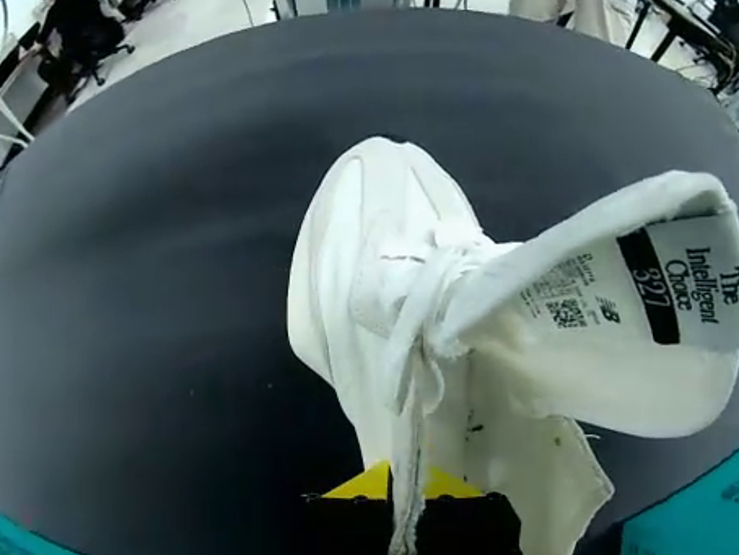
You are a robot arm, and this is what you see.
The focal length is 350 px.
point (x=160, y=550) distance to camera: 178 mm
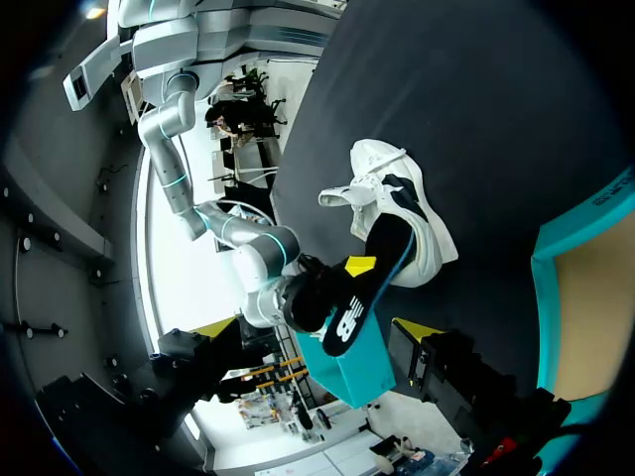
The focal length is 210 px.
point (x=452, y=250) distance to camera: 273 mm
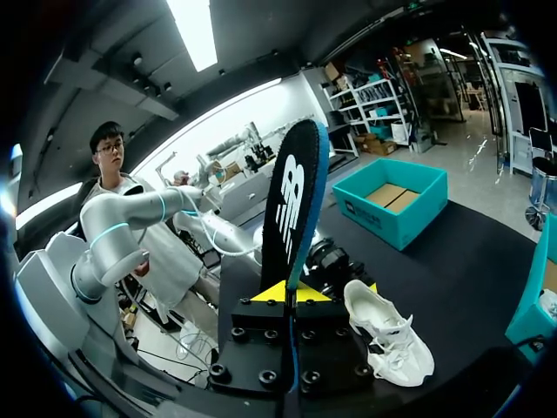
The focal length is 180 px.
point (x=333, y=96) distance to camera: 4105 mm
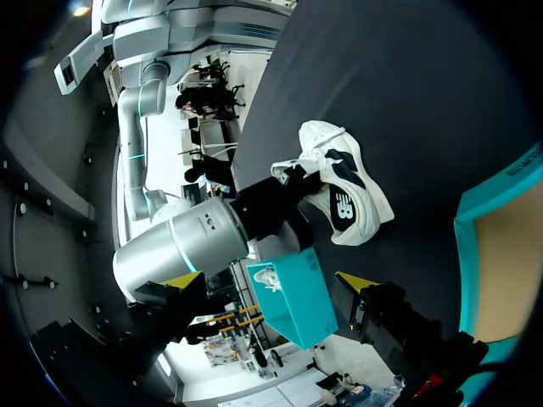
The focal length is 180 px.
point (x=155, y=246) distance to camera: 179 mm
